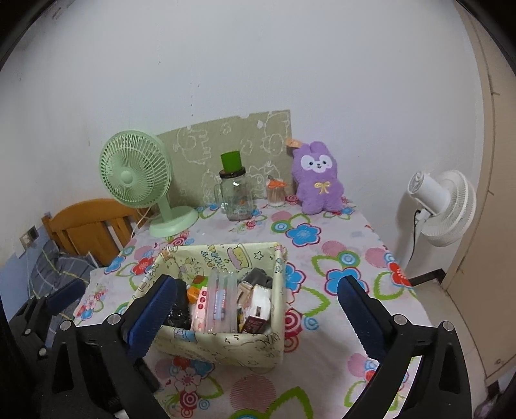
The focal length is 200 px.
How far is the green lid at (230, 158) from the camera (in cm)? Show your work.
Actual size ≈ 5.3 cm
Endpoints: (229, 151), (233, 171)
Size in pixels = √((233 - 229)² + (171 - 151)²) = 20 px
Distance from the camera = focal length × actual size / size in pixels = 200 × 5.3 / 20 = 53.0 cm
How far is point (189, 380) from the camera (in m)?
0.194
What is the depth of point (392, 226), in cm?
71.2
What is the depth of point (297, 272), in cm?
35.4
